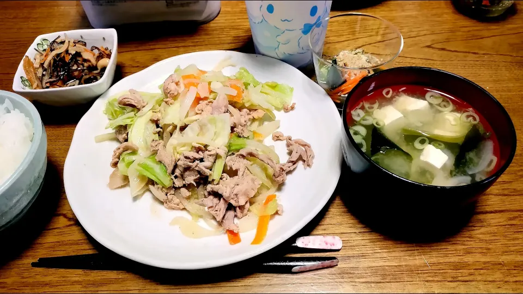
A string stretched from the chopsticks near (264, 266) to the stir-fried pork and vegetables near (205, 149) would measure 9.8 cm.
The real-world distance between the glass dish near (351, 40) and the small white bowl near (72, 90) is approximately 26.3 cm.
In the real scene, the white oval plate near (153, 218) and the point at (255, 99) are separated by 12.9 cm, point to point.
The glass dish and the small white bowl near (72, 90) differ in depth, and the closer of them is the small white bowl.
